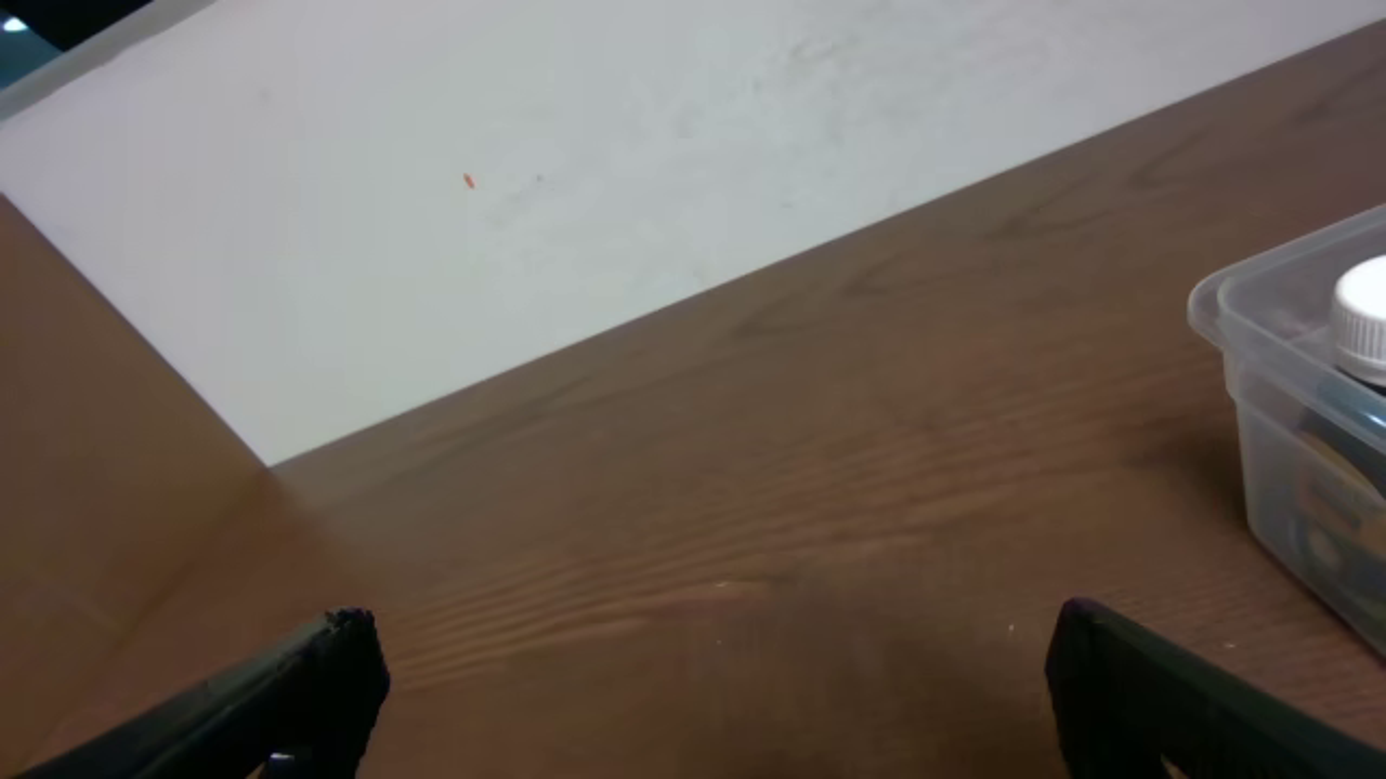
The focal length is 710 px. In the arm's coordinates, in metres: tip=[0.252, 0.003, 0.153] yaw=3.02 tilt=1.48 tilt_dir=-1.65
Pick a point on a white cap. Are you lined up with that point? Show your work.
White cap: pixel (1350, 334)
Where the gripper would land if lowered vertically: below the picture
Offset right in the picture ≈ 0.146 m
Offset up in the picture ≈ 0.087 m
Picture right, in the arm's axes = (cos(yaw), sin(yaw)) = (cos(3.02), sin(3.02)) = (-0.993, 0.121)
Picture up, in the arm's axes = (-sin(yaw), cos(yaw)) = (-0.121, -0.993)
Move = offset right × picture right + offset up × picture up = 0.146 × (-0.993, 0.121) + 0.087 × (-0.121, -0.993) = (-0.156, -0.069) m
Goal = tip + move = (0.252, 0.003) + (-0.156, -0.069) = (0.096, -0.066) m
Length of the move = √((-0.156)² + (-0.069)²) = 0.171 m
Lined up (within 0.02 m)? 0.171 ≥ 0.02, so no
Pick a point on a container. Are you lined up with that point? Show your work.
Container: pixel (1311, 414)
Where the gripper would land if lowered vertically: below the picture
Offset right in the picture ≈ 0.142 m
Offset up in the picture ≈ 0.092 m
Picture right, in the arm's axes = (cos(yaw), sin(yaw)) = (cos(3.02), sin(3.02)) = (-0.993, 0.121)
Picture up, in the arm's axes = (-sin(yaw), cos(yaw)) = (-0.121, -0.993)
Move = offset right × picture right + offset up × picture up = 0.142 × (-0.993, 0.121) + 0.092 × (-0.121, -0.993) = (-0.152, -0.074) m
Goal = tip + move = (0.252, 0.003) + (-0.152, -0.074) = (0.100, -0.071) m
Length of the move = √((-0.152)² + (-0.074)²) = 0.169 m
Lined up (within 0.02 m)? 0.169 ≥ 0.02, so no
